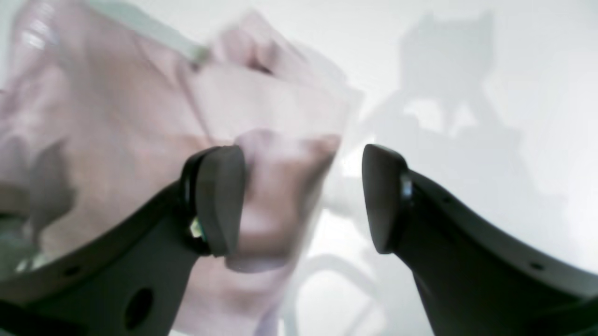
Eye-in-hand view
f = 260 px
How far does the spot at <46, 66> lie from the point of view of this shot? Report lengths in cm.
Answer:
Roughly 15.4 centimetres from the viewpoint.
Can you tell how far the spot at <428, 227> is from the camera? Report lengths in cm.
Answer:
7.1 centimetres.
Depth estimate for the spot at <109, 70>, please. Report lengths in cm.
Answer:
It's roughly 15.2 centimetres from the lens.
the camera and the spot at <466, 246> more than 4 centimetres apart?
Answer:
Yes
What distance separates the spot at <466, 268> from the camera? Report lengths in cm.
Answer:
It's roughly 5.8 centimetres from the lens.
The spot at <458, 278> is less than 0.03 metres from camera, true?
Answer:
No
